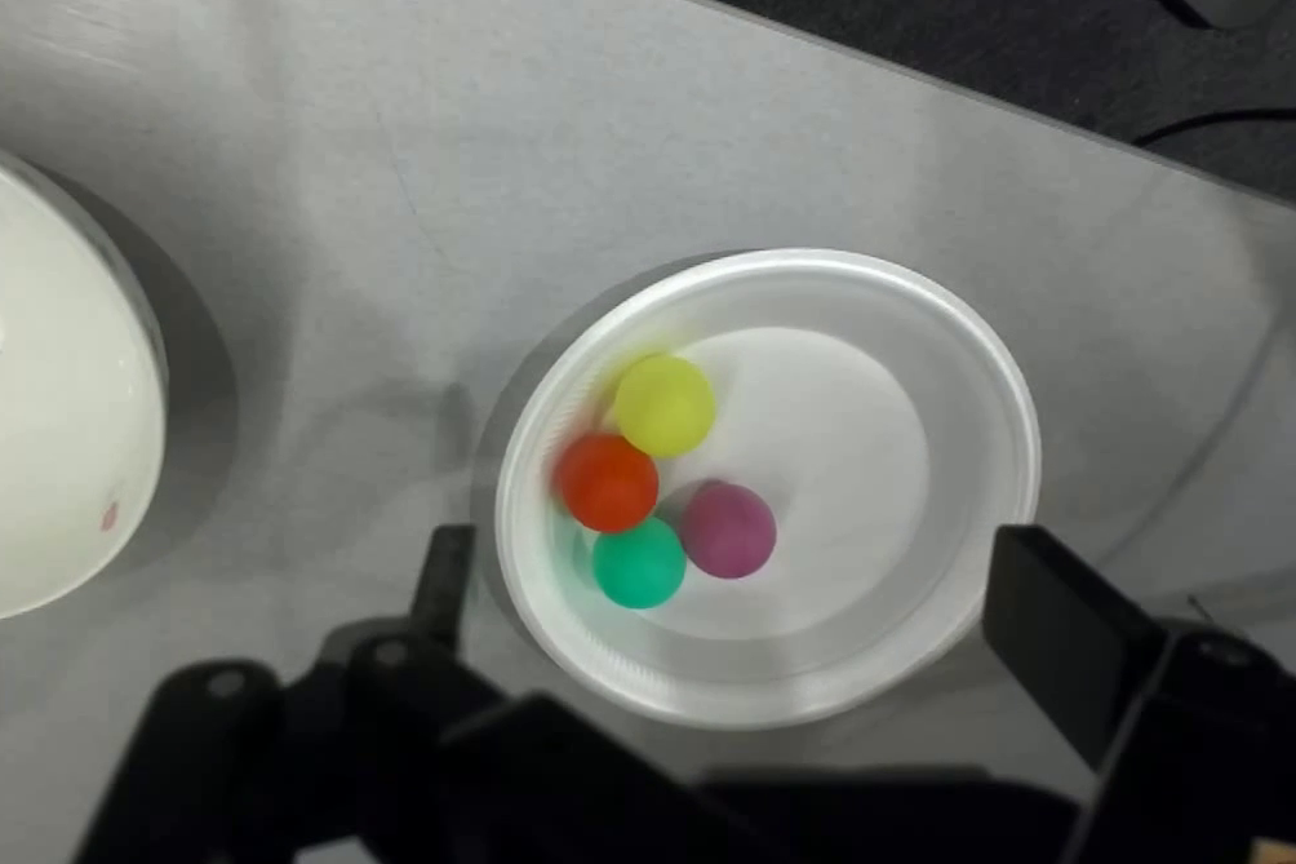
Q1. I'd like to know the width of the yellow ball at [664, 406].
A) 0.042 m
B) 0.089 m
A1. A

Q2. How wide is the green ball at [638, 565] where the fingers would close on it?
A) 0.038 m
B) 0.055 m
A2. A

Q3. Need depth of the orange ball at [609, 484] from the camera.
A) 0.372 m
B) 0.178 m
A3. A

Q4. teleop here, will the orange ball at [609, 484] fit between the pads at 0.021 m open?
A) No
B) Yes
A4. A

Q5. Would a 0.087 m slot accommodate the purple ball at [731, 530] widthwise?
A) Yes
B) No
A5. A

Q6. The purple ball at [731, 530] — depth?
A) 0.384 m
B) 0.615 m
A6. A

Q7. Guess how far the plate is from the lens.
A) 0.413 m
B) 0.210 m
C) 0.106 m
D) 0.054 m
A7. A

